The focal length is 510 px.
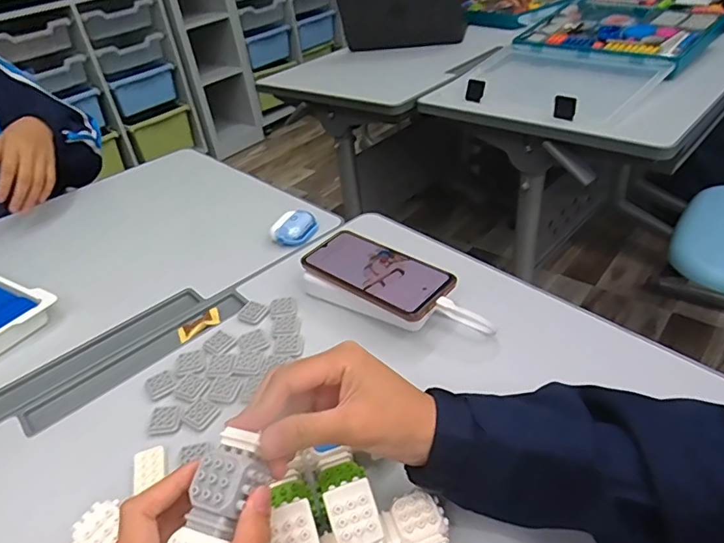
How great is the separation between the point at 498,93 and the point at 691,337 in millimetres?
797

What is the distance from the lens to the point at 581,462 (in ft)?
0.980

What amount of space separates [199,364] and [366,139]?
2138 mm

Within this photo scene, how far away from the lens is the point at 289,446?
29.0 centimetres

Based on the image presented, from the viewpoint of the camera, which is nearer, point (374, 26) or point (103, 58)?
point (374, 26)

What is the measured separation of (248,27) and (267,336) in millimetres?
2351

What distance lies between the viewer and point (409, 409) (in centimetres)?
31.1

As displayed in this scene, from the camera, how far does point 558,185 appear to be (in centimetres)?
126.2

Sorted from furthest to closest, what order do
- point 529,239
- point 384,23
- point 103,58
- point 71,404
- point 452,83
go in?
1. point 103,58
2. point 384,23
3. point 529,239
4. point 452,83
5. point 71,404

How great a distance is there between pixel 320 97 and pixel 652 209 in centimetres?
103.9

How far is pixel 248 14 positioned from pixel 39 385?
7.774ft

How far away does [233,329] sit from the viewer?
0.538 meters

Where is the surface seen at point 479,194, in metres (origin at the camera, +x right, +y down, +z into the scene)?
(0.401, -0.263, 1.744)

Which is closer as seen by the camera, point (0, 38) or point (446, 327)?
point (446, 327)

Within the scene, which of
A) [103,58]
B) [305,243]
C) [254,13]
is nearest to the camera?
[305,243]

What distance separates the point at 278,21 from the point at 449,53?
4.699 feet

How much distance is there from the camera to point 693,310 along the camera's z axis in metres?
1.371

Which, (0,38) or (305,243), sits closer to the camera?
(305,243)

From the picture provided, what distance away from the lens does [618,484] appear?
297mm

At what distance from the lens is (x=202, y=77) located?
7.771ft

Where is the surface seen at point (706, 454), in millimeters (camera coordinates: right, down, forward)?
(208, 111, 311)

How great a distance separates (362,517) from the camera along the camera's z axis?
0.315m

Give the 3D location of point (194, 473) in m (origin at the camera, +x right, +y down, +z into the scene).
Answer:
(-0.092, 0.111, 0.278)
